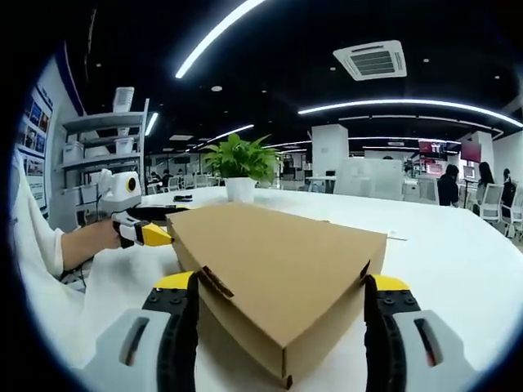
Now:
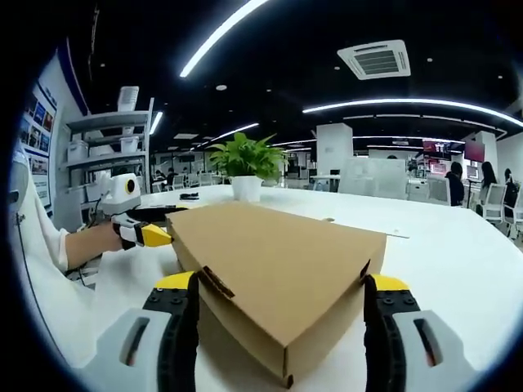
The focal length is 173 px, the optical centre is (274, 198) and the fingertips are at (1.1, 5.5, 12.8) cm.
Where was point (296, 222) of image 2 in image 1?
[294, 222]
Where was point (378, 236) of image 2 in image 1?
[378, 237]
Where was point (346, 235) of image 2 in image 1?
[345, 236]
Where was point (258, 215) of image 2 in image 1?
[257, 215]
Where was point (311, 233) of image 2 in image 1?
[309, 234]
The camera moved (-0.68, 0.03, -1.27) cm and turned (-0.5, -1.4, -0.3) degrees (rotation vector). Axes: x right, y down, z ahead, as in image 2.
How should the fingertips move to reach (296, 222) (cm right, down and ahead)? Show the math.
In image 1: (294, 222)
Lens distortion: small
Corrected for the turn = (294, 222) rotated by (0.5, 1.4, 0.3) degrees = (298, 221)
Parallax in x = 298 - 296 = 2 px, too small to triangulate
Estimated depth: about 20.3 cm
Right of the camera = (x - centre x) * depth / focal length = (296 - 274) * 20.3 / 173 = 2.6 cm
Down from the camera = (y - centre y) * depth / focal length = (222 - 198) * 20.3 / 173 = 2.8 cm
From the fingertips = (right, down, depth) - fingertips = (2.6, 2.8, 20.3) - (1.1, 5.5, 12.8) = (1.5, -2.7, 7.5) cm
Between the fingers? no
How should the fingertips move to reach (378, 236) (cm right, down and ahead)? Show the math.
In image 1: (378, 237)
Lens distortion: too large to triangulate
Estimated depth: about 14.6 cm
Right of the camera: about 10.4 cm
Down from the camera: about 3.8 cm
From the fingertips = (right, down, depth) - fingertips = (10.4, 3.8, 14.6) - (1.1, 5.5, 12.8) = (9.3, -1.7, 1.8) cm
Between the fingers? no
